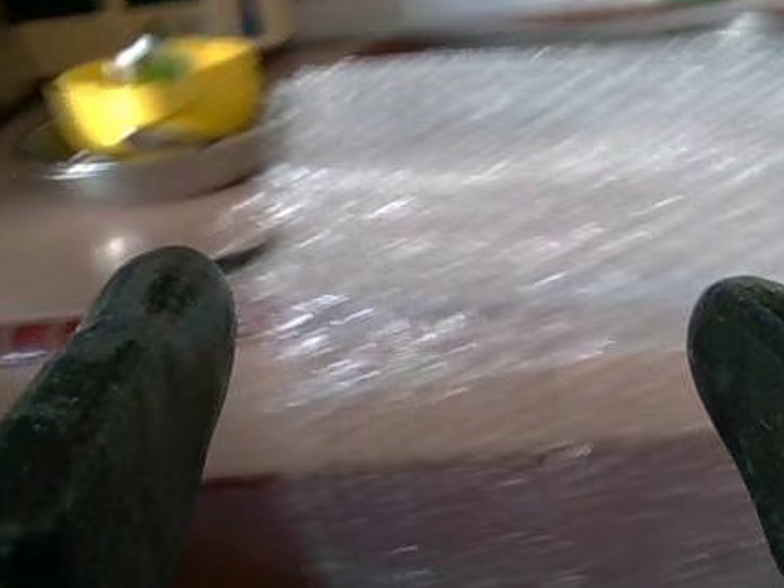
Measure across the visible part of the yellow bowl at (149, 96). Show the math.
Actual size ≈ 12.0 cm
Opposite edges: (54, 111), (260, 79)
Size in the image = √((260 - 54)² + (111 - 79)²) = 208 px
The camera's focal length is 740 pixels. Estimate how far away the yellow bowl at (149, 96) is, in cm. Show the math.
Distance from the camera = focal length × actual size / size in the image = 740 × 12.0 / 208 = 42.7 cm
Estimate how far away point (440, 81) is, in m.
0.378
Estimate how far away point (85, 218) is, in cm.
39.1
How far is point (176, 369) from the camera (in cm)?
7.9
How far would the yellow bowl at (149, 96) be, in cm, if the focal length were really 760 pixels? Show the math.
Distance from the camera = focal length × actual size / size in the image = 760 × 12.0 / 208 = 43.8 cm
